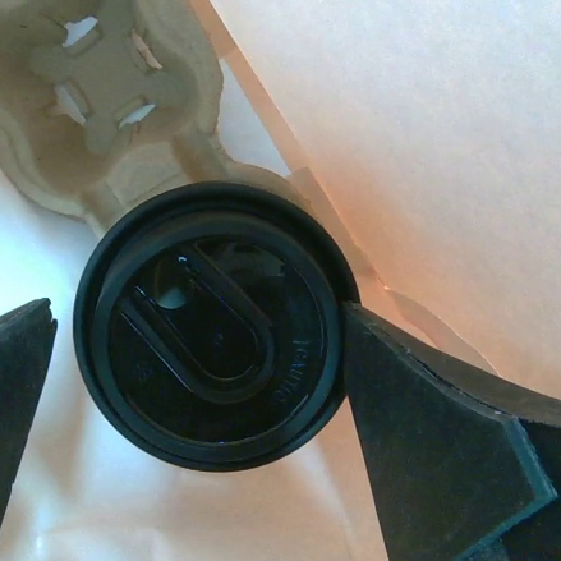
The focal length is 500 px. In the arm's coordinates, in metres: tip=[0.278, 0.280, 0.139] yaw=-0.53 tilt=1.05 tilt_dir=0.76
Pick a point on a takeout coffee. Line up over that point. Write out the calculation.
Takeout coffee: at (214, 323)
Where the gripper would land: (191, 315)
Gap right in the image ≈ 0.007 m
Gap up in the image ≈ -0.003 m
Image right, in the arm's axes = (cos(yaw), sin(yaw)) = (cos(-0.53), sin(-0.53)) = (0.863, -0.506)
Image up, in the arm's axes = (-sin(yaw), cos(yaw)) = (0.506, 0.863)
Move = gap right · image right + gap up · image up = 0.007 · (0.863, -0.506) + (-0.003) · (0.506, 0.863) = (0.005, -0.006) m
New position = tip + move = (0.278, 0.280) + (0.005, -0.006) = (0.283, 0.274) m
Length of the move = √(0.005² + (-0.006)²) = 0.008 m
Lined up before moving (within 0.02 m)? 0.008 < 0.02, so yes
